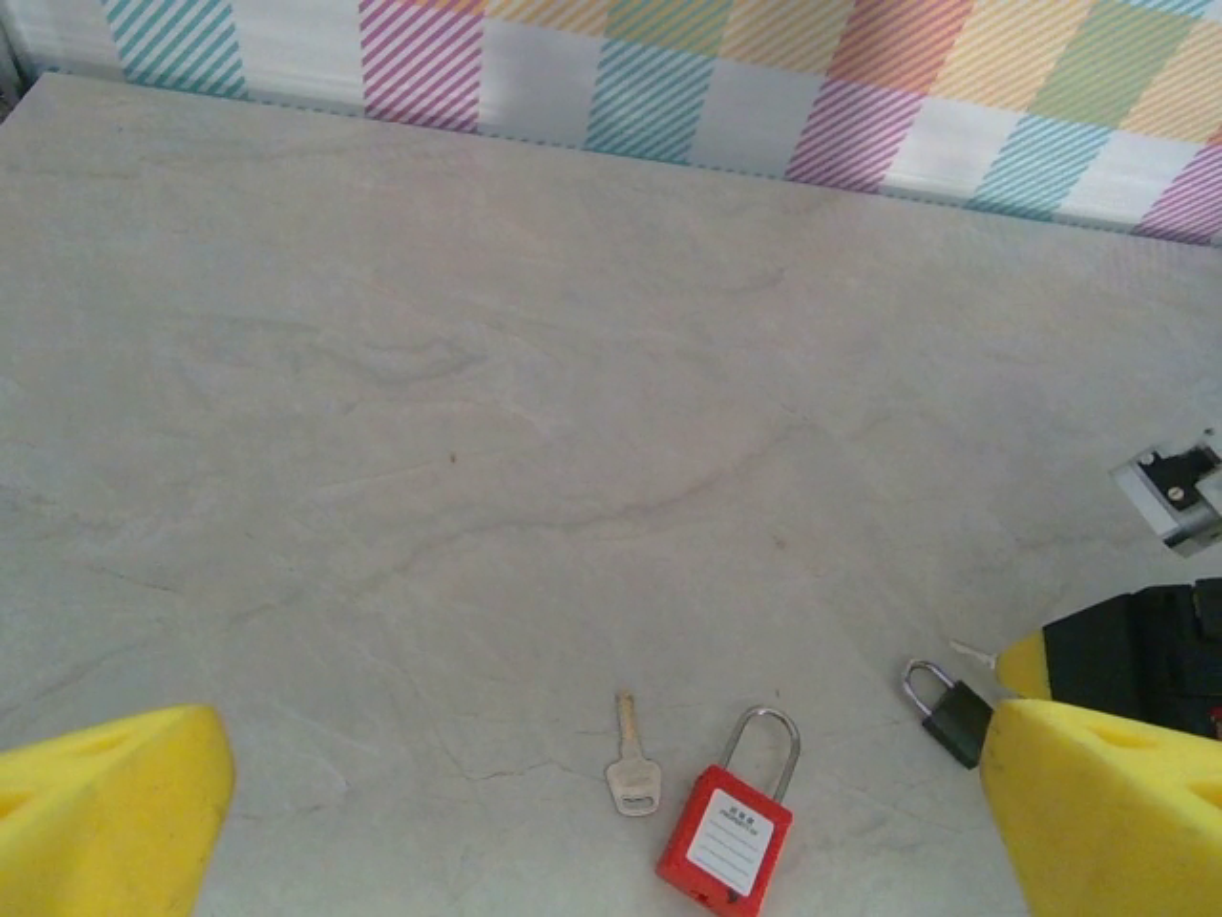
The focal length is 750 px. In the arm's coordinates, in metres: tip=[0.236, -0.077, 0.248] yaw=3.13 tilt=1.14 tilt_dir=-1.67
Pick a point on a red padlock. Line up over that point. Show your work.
Red padlock: at (728, 833)
Going straight down, the gripper lands: below the image
Offset right in the image ≈ 0.094 m
Offset up in the image ≈ 0.038 m
Image right, in the arm's axes = (cos(yaw), sin(yaw)) = (cos(3.13), sin(3.13)) = (-1.000, 0.012)
Image up, in the arm's axes = (-sin(yaw), cos(yaw)) = (-0.012, -1.000)
Move = offset right · image right + offset up · image up = 0.094 · (-1.000, 0.012) + 0.038 · (-0.012, -1.000) = (-0.094, -0.037) m
Goal = tip + move = (0.236, -0.077) + (-0.094, -0.037) = (0.142, -0.114) m
Length of the move = √((-0.094)² + (-0.037)²) = 0.101 m
Already lined up (within 0.02 m)? 0.101 ≥ 0.02, so no
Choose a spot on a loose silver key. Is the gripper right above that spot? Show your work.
Loose silver key: at (634, 768)
Going straight down, the gripper lands: below the image
Offset right in the image ≈ 0.061 m
Offset up in the image ≈ 0.067 m
Image right, in the arm's axes = (cos(yaw), sin(yaw)) = (cos(3.13), sin(3.13)) = (-1.000, 0.012)
Image up, in the arm's axes = (-sin(yaw), cos(yaw)) = (-0.012, -1.000)
Move = offset right · image right + offset up · image up = 0.061 · (-1.000, 0.012) + 0.067 · (-0.012, -1.000) = (-0.062, -0.066) m
Goal = tip + move = (0.236, -0.077) + (-0.062, -0.066) = (0.174, -0.143) m
Length of the move = √((-0.062)² + (-0.066)²) = 0.091 m
Lined up (within 0.02 m)? 0.091 ≥ 0.02, so no
